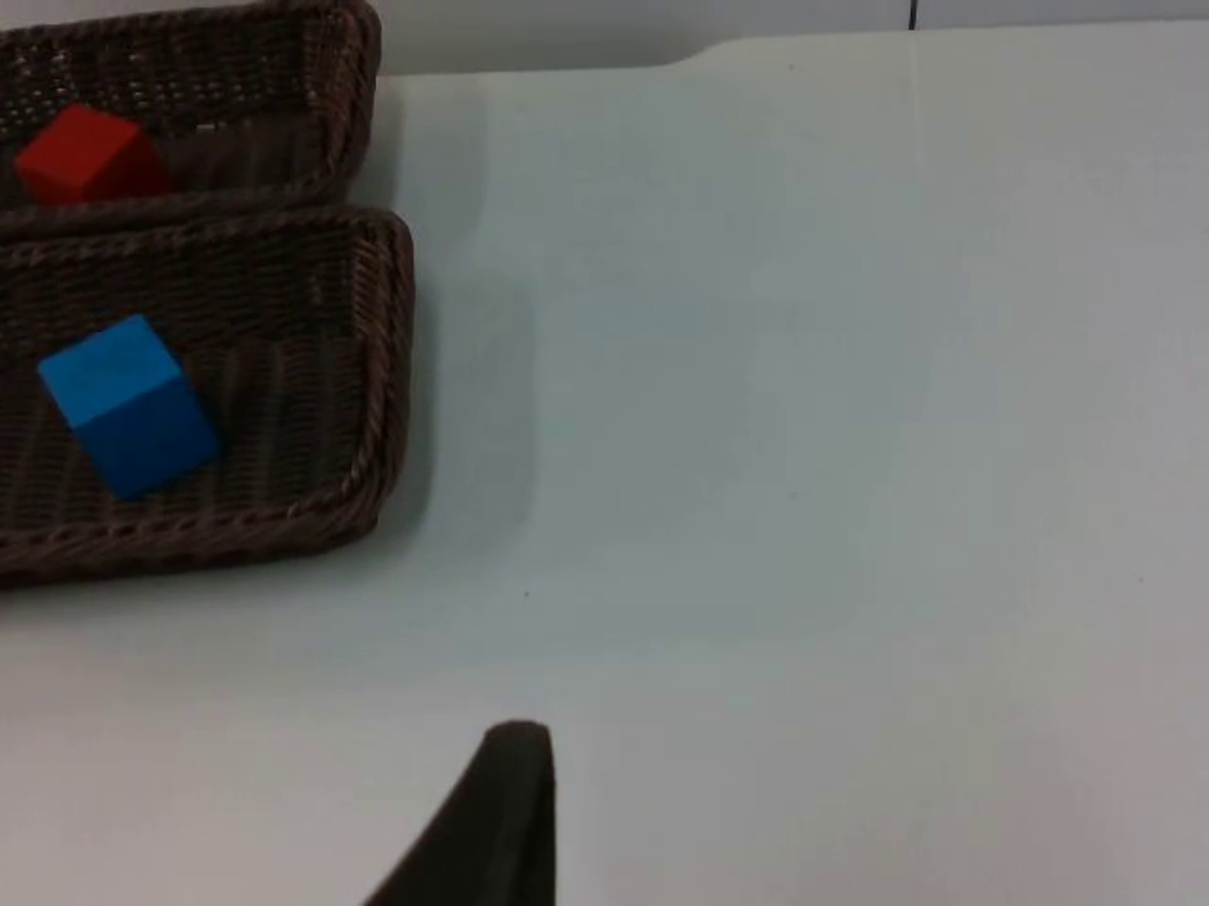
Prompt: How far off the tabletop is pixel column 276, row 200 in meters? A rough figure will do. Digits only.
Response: 0.07

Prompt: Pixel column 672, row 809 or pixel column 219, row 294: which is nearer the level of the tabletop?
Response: pixel column 672, row 809

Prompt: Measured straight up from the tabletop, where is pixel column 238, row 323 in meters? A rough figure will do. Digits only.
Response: 0.02

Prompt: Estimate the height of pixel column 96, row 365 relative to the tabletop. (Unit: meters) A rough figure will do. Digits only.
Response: 0.06

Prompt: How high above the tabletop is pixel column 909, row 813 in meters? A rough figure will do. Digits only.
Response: 0.00

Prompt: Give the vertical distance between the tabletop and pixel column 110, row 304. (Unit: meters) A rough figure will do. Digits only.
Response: 0.04

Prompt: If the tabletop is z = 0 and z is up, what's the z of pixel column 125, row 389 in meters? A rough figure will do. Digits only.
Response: 0.06

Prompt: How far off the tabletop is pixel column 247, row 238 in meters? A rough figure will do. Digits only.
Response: 0.06

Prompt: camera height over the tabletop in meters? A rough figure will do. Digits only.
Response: 0.39

